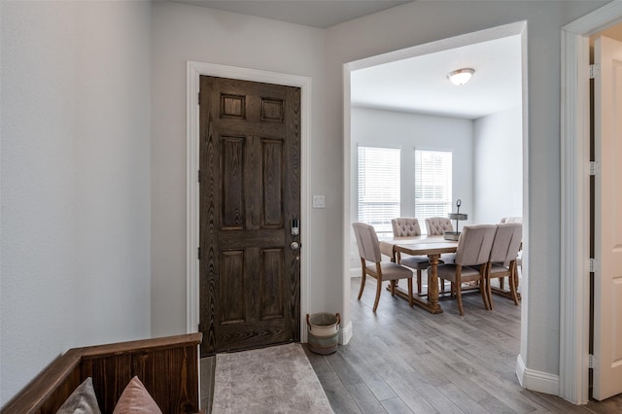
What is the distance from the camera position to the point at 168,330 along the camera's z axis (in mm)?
2354

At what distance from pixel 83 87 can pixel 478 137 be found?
649cm

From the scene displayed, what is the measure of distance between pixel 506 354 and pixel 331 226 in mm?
1813

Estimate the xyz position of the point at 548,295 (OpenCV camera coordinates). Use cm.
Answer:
(157, 59, 196)

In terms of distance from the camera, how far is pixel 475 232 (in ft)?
10.8

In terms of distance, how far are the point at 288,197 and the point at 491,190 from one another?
16.0ft

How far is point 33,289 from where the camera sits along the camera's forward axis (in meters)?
0.90

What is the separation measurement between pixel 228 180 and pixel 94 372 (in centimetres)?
164

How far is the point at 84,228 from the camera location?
1254 mm

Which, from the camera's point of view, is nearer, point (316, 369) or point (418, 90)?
point (316, 369)

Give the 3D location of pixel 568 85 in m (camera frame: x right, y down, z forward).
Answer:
(1.62, -0.77, 1.87)

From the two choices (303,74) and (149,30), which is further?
(303,74)

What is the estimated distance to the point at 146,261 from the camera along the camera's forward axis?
2205 millimetres

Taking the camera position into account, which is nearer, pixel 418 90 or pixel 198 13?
pixel 198 13

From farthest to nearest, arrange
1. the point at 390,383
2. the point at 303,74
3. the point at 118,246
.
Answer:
1. the point at 303,74
2. the point at 390,383
3. the point at 118,246

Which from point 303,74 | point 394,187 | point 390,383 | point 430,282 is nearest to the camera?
point 390,383

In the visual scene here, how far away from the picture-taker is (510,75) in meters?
3.91

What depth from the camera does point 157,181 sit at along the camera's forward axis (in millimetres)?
2316

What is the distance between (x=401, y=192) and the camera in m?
5.59

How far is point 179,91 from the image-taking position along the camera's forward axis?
236cm

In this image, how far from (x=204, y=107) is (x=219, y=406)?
215 cm

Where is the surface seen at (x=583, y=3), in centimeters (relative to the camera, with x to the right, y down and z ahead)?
(163, -122, 178)

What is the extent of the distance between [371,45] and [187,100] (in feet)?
5.28
